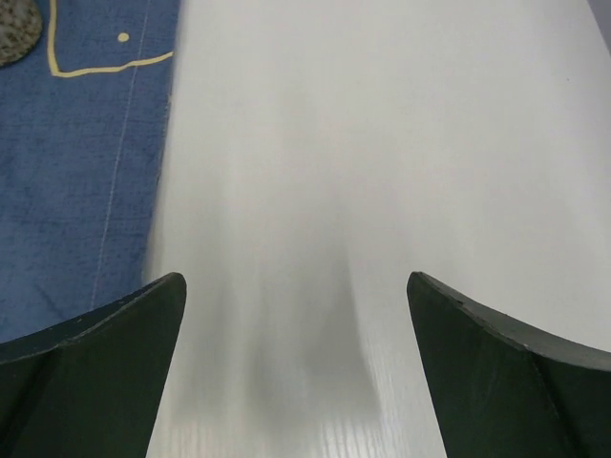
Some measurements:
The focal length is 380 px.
**Question:** I'm aiming for the blue cloth placemat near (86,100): left or right from here?
1) right 2) left
**Answer:** 2

**Question:** lateral delta fingertips to the small speckled cup
1) 16.0 centimeters right 2) 16.0 centimeters left
**Answer:** 2

**Question:** What's the distance from my viewpoint to the blue cloth placemat?
1) 7.3 centimeters 2) 12.7 centimeters 3) 22.3 centimeters
**Answer:** 3

**Question:** What's the forward offset of the small speckled cup from the fingertips along the tool axis?
1) 15.4 centimeters 2) 4.2 centimeters 3) 29.6 centimeters 4) 8.0 centimeters
**Answer:** 1

